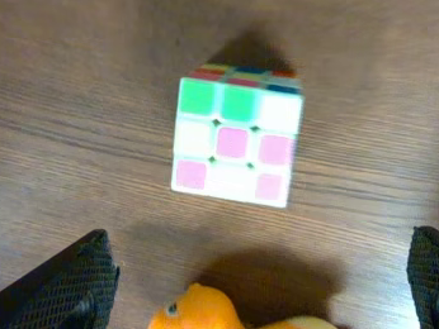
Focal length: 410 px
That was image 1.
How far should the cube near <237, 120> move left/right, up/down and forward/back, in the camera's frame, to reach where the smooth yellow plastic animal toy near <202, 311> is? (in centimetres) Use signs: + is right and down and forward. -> [-2.5, 11.5, 5.2]
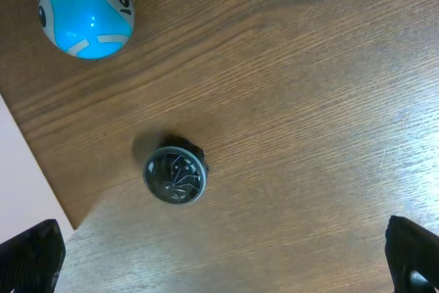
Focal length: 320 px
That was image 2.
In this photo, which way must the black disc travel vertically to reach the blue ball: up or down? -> up
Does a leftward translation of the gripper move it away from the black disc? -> No
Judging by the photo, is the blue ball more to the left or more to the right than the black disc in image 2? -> left
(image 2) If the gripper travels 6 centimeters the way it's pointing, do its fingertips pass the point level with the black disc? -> No
